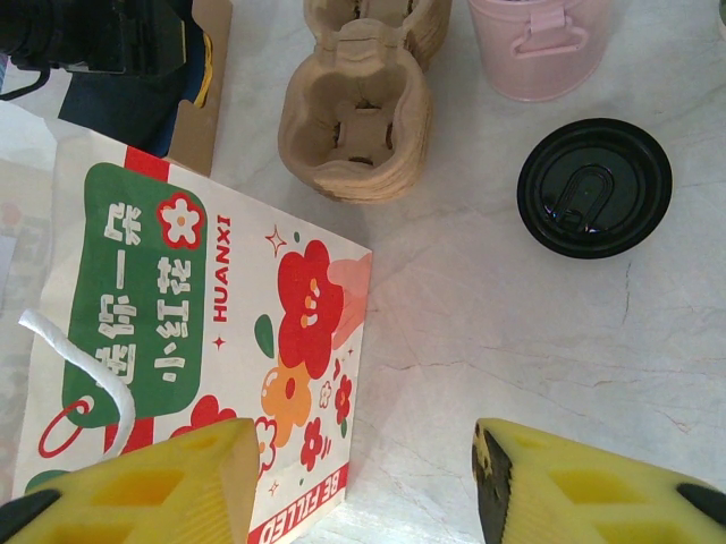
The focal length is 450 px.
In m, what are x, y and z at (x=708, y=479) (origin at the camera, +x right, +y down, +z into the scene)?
(0.220, 0.129, 0.277)

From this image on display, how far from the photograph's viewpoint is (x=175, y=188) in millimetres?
187

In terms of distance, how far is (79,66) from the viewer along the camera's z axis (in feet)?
1.150

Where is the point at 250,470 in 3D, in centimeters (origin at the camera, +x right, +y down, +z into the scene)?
(-2.1, 3.9, 8.8)

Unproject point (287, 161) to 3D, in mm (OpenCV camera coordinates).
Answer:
(-52, -83, 328)

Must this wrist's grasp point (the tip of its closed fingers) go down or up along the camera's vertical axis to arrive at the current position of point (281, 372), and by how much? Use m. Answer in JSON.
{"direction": "down", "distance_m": 0.021}

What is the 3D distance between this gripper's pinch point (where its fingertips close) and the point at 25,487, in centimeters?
11.1

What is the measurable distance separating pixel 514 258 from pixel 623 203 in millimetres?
82

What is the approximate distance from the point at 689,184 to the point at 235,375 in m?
0.321

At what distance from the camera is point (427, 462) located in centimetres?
34.4

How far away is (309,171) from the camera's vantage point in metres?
0.320

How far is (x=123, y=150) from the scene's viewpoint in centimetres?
16.6

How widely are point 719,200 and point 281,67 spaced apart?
39.4cm

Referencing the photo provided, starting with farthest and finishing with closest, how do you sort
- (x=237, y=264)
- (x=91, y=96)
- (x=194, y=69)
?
(x=91, y=96) > (x=194, y=69) > (x=237, y=264)

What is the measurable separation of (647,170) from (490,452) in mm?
274

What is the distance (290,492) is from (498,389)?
16.5 centimetres

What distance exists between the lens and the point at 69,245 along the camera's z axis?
0.146 m

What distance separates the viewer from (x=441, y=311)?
0.357 metres

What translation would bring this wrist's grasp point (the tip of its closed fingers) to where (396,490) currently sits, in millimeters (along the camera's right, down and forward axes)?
(29, 136, 257)

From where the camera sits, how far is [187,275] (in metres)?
0.191

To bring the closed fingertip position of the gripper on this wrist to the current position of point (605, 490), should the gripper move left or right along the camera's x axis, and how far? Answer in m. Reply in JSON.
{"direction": "right", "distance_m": 0.037}

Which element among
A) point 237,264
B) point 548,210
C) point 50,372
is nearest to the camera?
point 50,372

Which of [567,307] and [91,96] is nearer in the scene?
[567,307]

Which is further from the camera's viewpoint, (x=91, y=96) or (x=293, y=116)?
(x=91, y=96)

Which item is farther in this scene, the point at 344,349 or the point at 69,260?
the point at 344,349

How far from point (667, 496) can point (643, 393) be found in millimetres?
285

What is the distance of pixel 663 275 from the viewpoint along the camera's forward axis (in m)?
0.302
